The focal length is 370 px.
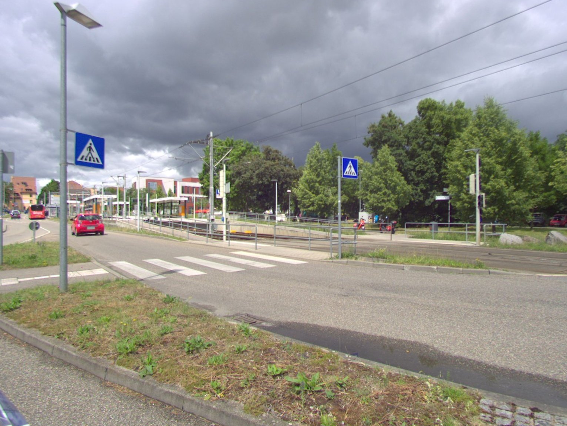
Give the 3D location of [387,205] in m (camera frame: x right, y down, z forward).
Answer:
(8.57, -0.59, 30.45)

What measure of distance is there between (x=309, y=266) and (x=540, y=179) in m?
22.8

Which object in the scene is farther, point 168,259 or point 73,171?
point 168,259

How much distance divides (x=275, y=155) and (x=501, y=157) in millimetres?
26847

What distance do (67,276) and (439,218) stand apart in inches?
1448

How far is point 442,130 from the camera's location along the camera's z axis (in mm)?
36757

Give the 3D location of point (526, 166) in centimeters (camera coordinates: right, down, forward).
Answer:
(1589, -297, 2404)

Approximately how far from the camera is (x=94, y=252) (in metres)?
15.0

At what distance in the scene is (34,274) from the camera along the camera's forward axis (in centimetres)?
942

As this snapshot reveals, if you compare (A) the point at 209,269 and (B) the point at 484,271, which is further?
(A) the point at 209,269

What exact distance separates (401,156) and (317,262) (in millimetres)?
28011

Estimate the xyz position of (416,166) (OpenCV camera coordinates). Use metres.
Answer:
(12.99, -4.38, 35.91)

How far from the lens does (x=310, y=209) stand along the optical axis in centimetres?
3855

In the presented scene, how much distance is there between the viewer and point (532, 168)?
23.5 meters

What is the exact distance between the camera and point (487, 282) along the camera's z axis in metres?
7.45

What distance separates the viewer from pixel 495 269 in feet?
29.0

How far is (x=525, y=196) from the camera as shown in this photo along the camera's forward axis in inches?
898

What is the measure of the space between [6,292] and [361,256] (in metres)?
9.46

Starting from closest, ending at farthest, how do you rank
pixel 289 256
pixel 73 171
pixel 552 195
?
pixel 73 171 < pixel 289 256 < pixel 552 195

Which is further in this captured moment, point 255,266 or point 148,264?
point 148,264

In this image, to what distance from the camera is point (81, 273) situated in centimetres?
940

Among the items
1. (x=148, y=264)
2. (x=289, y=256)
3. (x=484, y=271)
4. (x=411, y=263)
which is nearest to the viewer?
(x=484, y=271)

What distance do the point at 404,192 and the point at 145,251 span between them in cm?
2265
